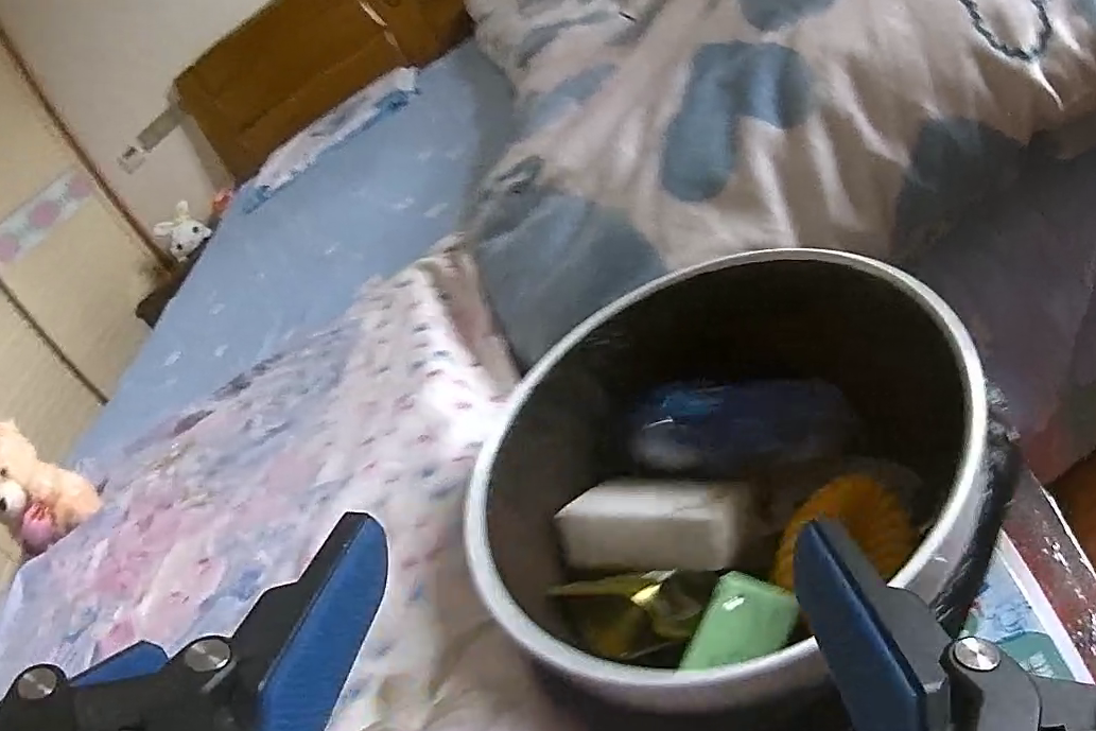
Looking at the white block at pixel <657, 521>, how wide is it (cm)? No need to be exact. around 4 cm
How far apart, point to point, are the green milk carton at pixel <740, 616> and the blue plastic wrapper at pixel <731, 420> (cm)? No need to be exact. around 10 cm
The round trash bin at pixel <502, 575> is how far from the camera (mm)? around 234 mm
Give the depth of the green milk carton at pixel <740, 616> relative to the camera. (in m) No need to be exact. around 0.21 m
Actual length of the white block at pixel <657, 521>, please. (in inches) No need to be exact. around 4 in
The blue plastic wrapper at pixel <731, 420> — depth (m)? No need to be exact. around 0.29 m
